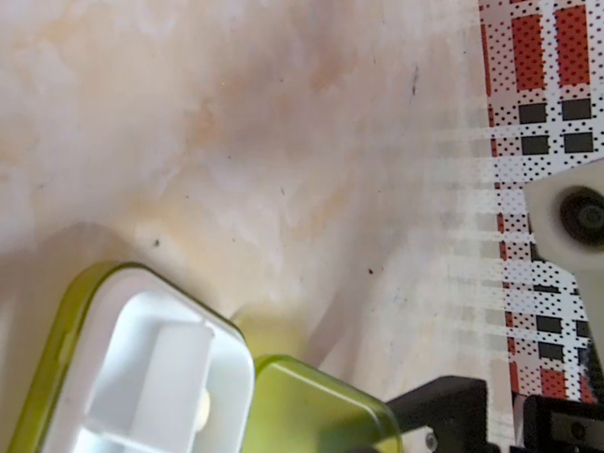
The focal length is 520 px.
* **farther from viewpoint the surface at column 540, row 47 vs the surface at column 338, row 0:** surface at column 540, row 47
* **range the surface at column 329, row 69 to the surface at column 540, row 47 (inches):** 16.1
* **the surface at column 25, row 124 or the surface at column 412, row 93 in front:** surface at column 25, row 124
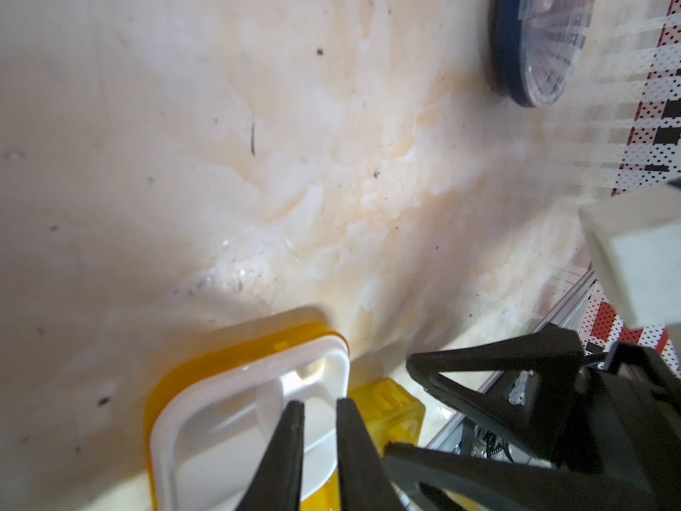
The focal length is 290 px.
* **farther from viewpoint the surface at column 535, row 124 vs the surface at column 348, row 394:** surface at column 535, row 124
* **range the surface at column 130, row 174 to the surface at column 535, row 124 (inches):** 9.1
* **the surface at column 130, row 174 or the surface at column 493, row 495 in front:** surface at column 130, row 174
